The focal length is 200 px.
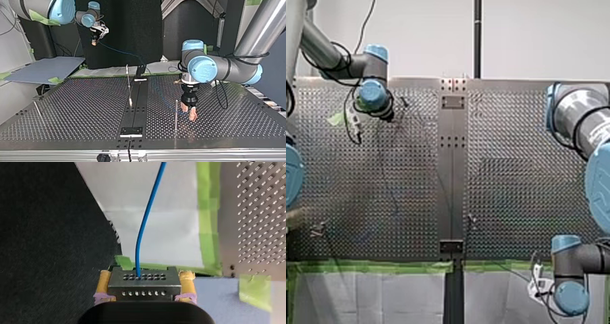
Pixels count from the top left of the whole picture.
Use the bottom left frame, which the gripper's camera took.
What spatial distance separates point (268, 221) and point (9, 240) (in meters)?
0.498

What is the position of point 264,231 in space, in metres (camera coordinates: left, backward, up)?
(-0.253, -0.426, 0.035)

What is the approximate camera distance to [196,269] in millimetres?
585

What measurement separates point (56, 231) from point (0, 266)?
0.133 meters

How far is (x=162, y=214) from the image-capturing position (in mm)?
495

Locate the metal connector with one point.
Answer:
(143, 288)

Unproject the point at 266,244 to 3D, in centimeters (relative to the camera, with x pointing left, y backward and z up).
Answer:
(-26.8, -44.8, 0.9)

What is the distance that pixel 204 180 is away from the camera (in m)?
0.395

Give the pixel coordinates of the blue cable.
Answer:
(148, 212)

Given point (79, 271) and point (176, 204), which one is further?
point (79, 271)

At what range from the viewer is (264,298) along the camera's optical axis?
0.533m

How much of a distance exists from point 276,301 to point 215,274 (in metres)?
0.177

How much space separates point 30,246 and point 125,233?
267mm

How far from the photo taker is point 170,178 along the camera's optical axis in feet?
1.385

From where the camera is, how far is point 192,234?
0.499 m

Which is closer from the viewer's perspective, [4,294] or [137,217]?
[4,294]

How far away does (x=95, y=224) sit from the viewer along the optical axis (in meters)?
0.574

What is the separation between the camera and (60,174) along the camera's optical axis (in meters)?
0.471

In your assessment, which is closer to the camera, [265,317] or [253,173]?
[253,173]
